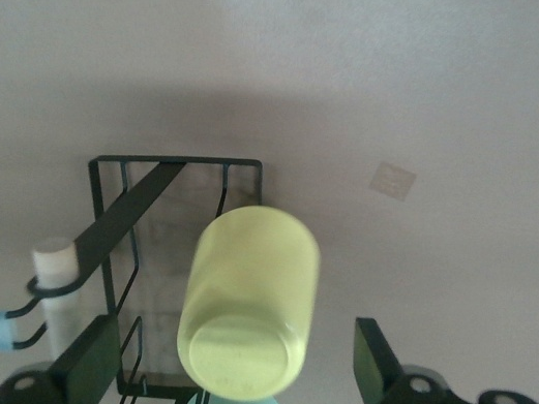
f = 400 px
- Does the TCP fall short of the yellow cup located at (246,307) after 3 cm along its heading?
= No.
